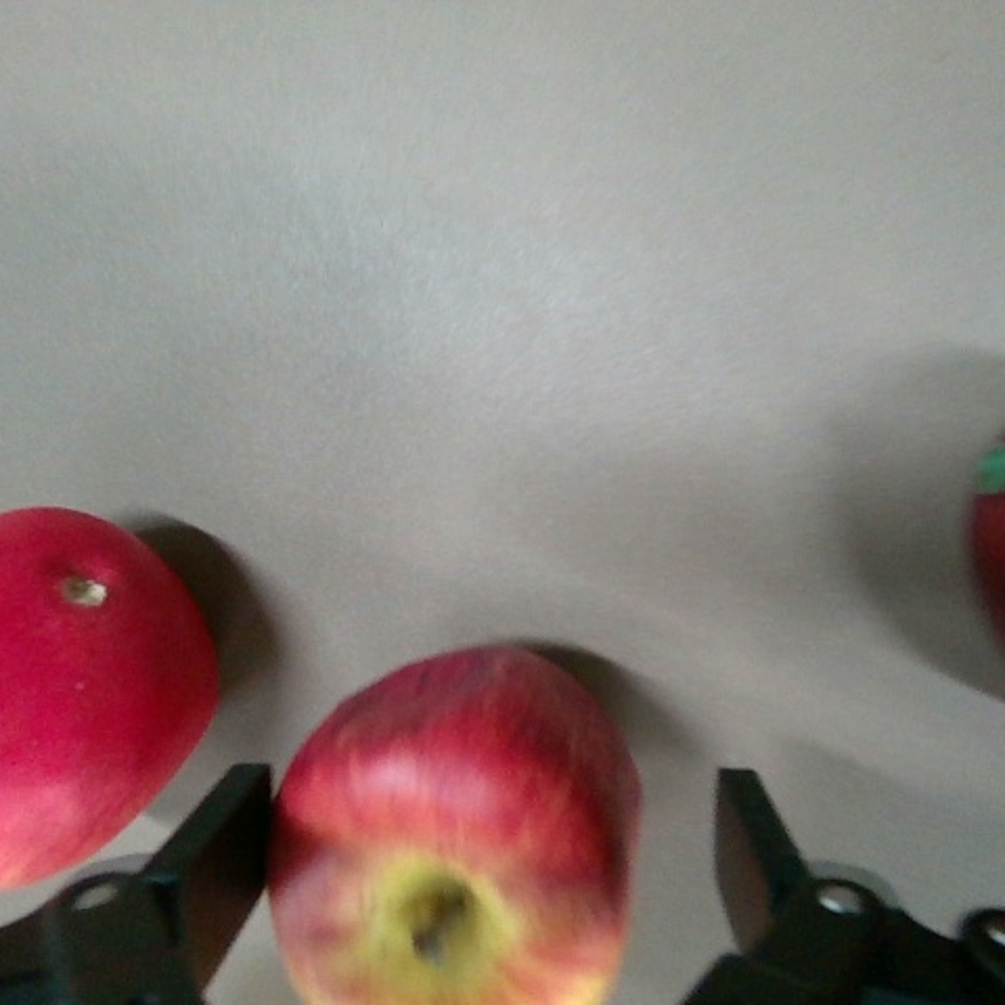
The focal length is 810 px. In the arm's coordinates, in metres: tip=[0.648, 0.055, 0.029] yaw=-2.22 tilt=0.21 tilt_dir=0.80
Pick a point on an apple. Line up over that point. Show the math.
Apple: at (457, 821)
Going straight down, the gripper lands at: (493, 818)
Offset right in the image ≈ 0.005 m, after correcting for the viewing angle (in raw pixels, the point is left of the landing spot)
Offset up in the image ≈ 0.015 m
Image right, in the arm's axes = (cos(yaw), sin(yaw)) = (cos(-2.22), sin(-2.22)) = (-0.605, -0.797)
Image up, in the arm's axes = (-sin(yaw), cos(yaw)) = (0.797, -0.605)
Move = offset right × image right + offset up × image up = 0.005 × (-0.605, -0.797) + 0.015 × (0.797, -0.605) = (0.009, -0.013) m
New position = tip + move = (0.648, 0.055) + (0.009, -0.013) = (0.657, 0.042) m
Length of the move = √(0.009² + (-0.013)²) = 0.016 m
Lined up to begin with (within 0.02 m)? 0.016 < 0.02, so yes
